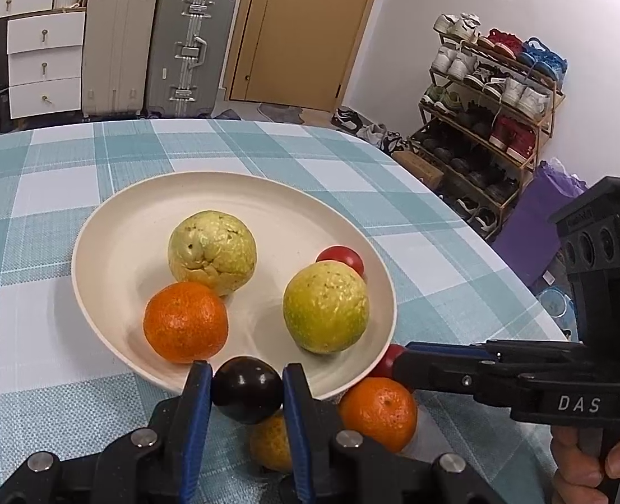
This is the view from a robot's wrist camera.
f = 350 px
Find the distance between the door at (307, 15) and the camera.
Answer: About 1.934 m
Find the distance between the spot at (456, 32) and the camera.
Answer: About 1.353 m
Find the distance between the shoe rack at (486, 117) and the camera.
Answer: About 1.462 m
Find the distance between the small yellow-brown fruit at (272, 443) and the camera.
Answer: About 0.124 m
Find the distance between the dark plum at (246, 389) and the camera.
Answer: About 0.108 m
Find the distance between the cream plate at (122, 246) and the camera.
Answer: About 0.198 m
